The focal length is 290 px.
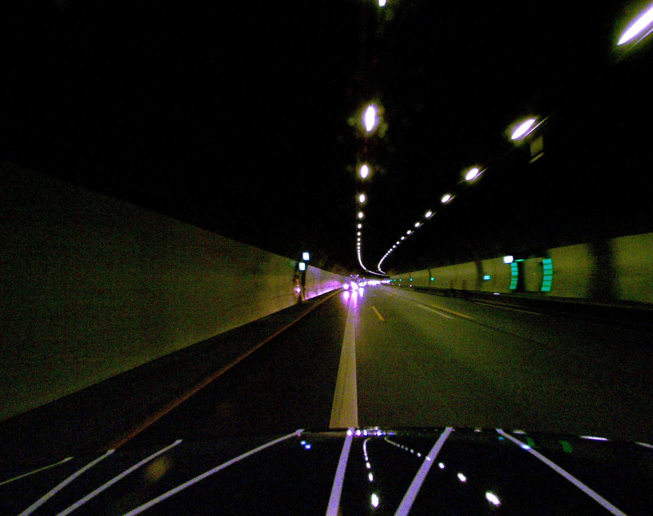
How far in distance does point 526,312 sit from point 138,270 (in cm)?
1266

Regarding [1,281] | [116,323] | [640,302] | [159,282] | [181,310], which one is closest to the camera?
[1,281]

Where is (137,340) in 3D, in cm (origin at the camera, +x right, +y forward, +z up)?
(-359, 577, -161)

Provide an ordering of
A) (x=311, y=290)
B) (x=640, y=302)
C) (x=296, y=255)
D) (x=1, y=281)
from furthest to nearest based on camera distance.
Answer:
(x=311, y=290)
(x=296, y=255)
(x=640, y=302)
(x=1, y=281)

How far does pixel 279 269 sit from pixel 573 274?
663 inches

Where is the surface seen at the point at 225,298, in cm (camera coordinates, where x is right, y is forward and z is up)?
(-327, 974, -136)

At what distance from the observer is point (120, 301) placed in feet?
18.3

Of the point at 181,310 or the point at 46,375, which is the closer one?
the point at 46,375

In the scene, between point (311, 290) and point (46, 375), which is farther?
point (311, 290)

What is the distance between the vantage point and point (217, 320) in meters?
8.82

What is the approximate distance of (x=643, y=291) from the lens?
11272 mm

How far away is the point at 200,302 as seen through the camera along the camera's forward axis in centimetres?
825

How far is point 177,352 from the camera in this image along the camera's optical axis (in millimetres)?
6730

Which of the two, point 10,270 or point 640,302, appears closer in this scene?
point 10,270

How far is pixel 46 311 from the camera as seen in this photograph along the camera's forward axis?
4.31 meters

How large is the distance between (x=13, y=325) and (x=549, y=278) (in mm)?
22676

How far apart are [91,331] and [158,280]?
1.88 meters

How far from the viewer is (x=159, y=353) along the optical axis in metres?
6.20

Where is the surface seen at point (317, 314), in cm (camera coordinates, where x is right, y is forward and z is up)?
(-41, 1441, -285)

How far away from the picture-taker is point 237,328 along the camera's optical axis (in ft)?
32.7

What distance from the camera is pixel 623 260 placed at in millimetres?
12302

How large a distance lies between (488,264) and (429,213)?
7311 millimetres

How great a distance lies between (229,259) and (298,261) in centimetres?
1078
